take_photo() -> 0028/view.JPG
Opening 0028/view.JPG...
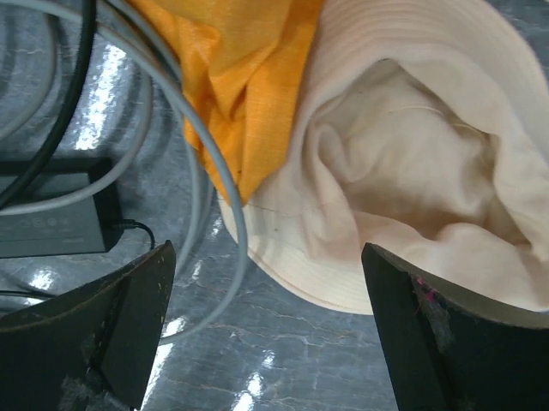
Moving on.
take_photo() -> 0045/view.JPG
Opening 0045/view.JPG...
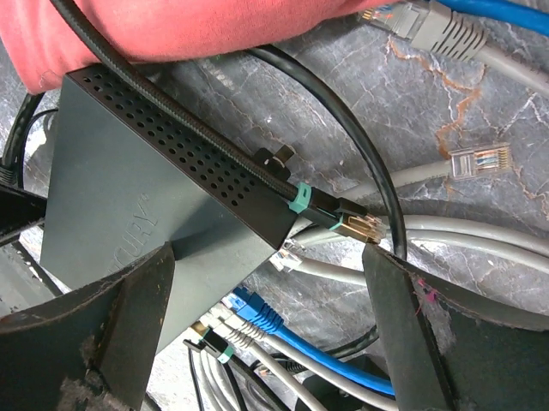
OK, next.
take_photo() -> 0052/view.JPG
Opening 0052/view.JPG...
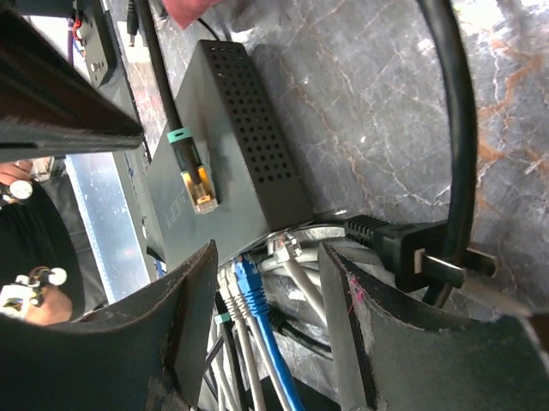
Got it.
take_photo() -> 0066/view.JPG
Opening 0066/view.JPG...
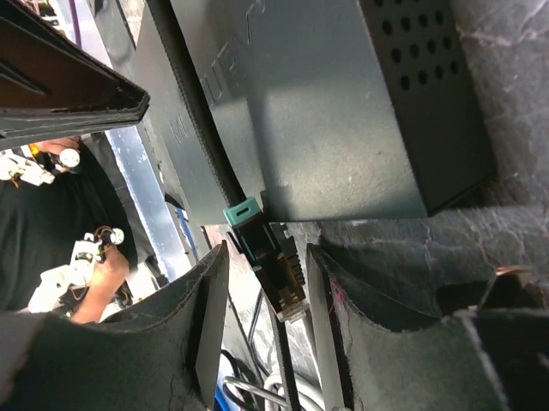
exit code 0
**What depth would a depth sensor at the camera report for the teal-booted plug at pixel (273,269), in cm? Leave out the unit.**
11.1

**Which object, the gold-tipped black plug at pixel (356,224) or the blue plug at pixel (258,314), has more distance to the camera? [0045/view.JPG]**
blue plug

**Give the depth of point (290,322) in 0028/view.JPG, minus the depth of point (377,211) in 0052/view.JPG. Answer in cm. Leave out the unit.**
15.5

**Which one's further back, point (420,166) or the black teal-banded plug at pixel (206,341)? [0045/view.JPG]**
black teal-banded plug at pixel (206,341)

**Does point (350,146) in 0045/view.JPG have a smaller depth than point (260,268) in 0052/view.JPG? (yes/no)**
yes

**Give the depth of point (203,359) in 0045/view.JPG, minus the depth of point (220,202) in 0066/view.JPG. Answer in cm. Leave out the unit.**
9.7

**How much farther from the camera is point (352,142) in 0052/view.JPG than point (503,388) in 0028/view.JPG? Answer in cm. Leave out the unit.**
7.8

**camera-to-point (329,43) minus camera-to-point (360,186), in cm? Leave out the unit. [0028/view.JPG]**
-5.1

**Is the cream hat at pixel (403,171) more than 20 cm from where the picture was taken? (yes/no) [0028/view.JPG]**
yes

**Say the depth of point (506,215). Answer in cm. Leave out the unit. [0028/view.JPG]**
25.9

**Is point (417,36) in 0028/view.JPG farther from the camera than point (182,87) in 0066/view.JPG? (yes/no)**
yes

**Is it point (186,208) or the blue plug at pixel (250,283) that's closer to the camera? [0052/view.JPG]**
blue plug at pixel (250,283)

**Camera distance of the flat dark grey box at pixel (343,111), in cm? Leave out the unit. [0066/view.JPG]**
6.6

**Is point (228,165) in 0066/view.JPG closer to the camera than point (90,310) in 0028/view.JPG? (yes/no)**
no

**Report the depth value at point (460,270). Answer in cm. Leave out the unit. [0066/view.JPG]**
8.9

